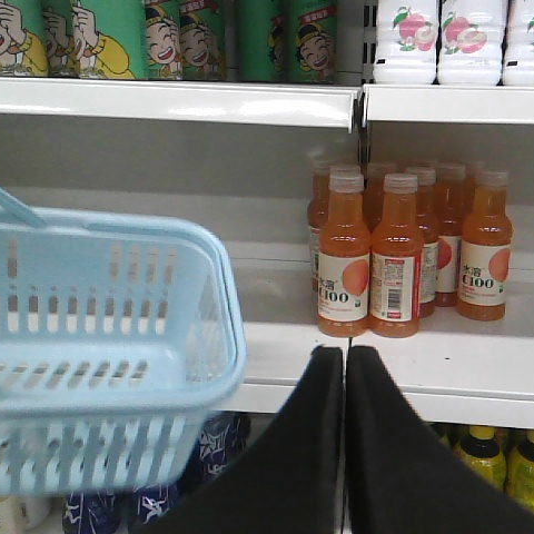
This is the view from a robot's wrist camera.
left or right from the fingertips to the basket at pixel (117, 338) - left
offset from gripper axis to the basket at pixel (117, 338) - 199 mm left, 183 mm down
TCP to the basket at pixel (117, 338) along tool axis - 338 mm
